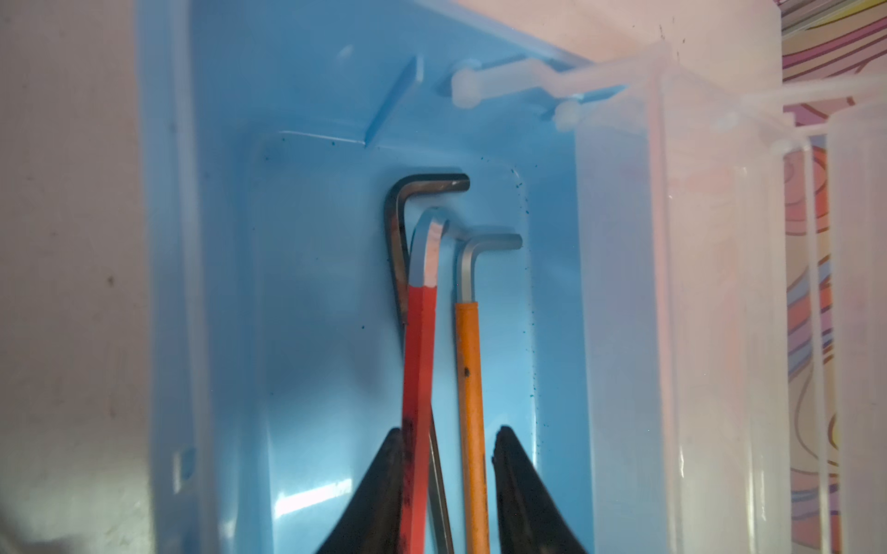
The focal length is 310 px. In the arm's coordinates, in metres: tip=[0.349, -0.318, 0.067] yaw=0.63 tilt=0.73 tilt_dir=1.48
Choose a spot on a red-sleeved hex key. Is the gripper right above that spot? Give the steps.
Red-sleeved hex key: at (417, 365)
Where the gripper would land: (384, 399)
Gap right in the picture ≈ -0.007 m, ignoring height (the point only appears right of the landing spot because of the viewpoint)
Gap up in the picture ≈ 0.024 m
Picture right, in the arm's axes = (cos(yaw), sin(yaw)) = (cos(0.63), sin(0.63)) = (0.808, 0.589)
Picture up, in the arm's axes = (-sin(yaw), cos(yaw)) = (-0.589, 0.808)
Move = gap right × picture right + gap up × picture up = -0.007 × (0.808, 0.589) + 0.024 × (-0.589, 0.808) = (-0.020, 0.015) m
New position = tip + move = (0.349, -0.318) + (-0.020, 0.015) = (0.329, -0.303) m
Distance to move = √((-0.020)² + 0.015²) = 0.025 m
Lined up (within 0.02 m)? 0.025 ≥ 0.02, so no
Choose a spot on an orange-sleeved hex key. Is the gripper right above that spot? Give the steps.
Orange-sleeved hex key: at (469, 383)
Where the gripper would land: (384, 399)
Gap right in the picture ≈ 0.040 m
Gap up in the picture ≈ 0.003 m
Picture right, in the arm's axes = (cos(yaw), sin(yaw)) = (cos(0.63), sin(0.63)) = (0.808, 0.589)
Picture up, in the arm's axes = (-sin(yaw), cos(yaw)) = (-0.589, 0.808)
Move = gap right × picture right + gap up × picture up = 0.040 × (0.808, 0.589) + 0.003 × (-0.589, 0.808) = (0.031, 0.026) m
New position = tip + move = (0.349, -0.318) + (0.031, 0.026) = (0.380, -0.292) m
Distance to move = √(0.031² + 0.026²) = 0.040 m
Lined up (within 0.02 m)? 0.040 ≥ 0.02, so no
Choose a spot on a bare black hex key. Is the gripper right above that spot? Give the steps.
Bare black hex key: at (397, 230)
Where the gripper would land: (384, 399)
Gap right in the picture ≈ 0.003 m
Gap up in the picture ≈ 0.071 m
Picture right, in the arm's axes = (cos(yaw), sin(yaw)) = (cos(0.63), sin(0.63)) = (0.808, 0.589)
Picture up, in the arm's axes = (-sin(yaw), cos(yaw)) = (-0.589, 0.808)
Move = gap right × picture right + gap up × picture up = 0.003 × (0.808, 0.589) + 0.071 × (-0.589, 0.808) = (-0.039, 0.059) m
New position = tip + move = (0.349, -0.318) + (-0.039, 0.059) = (0.310, -0.259) m
Distance to move = √((-0.039)² + 0.059²) = 0.071 m
Lined up (within 0.02 m)? 0.071 ≥ 0.02, so no
